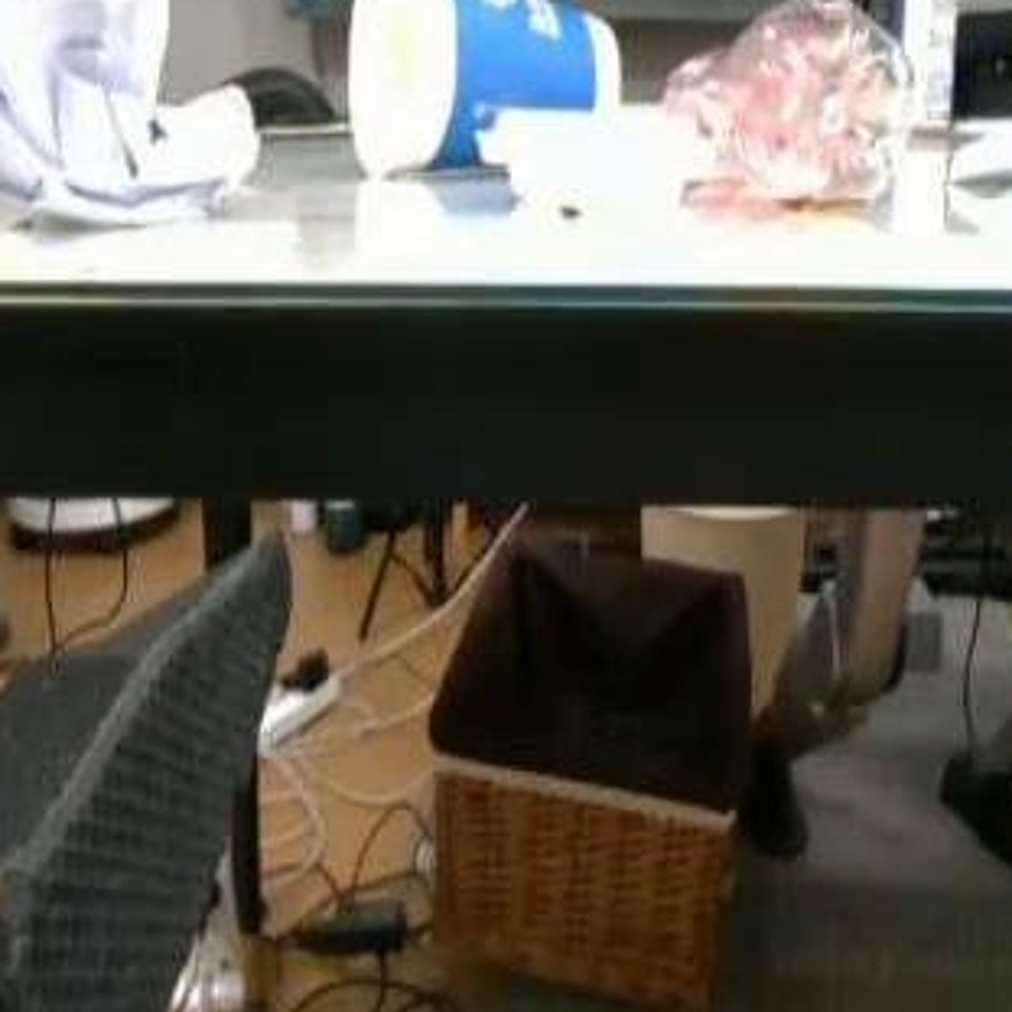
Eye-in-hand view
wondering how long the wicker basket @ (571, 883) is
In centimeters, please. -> 28.9 cm.
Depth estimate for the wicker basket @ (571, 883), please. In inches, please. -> 42.2 in.
